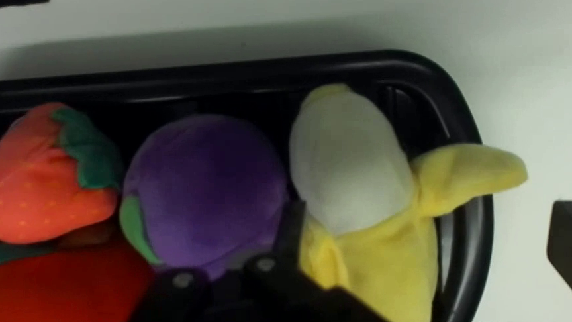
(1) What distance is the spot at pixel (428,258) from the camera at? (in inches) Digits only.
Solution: 7.7
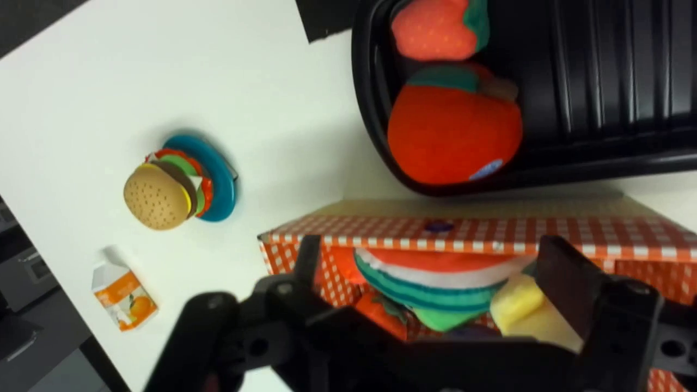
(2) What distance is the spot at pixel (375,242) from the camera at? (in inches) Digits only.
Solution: 10.0
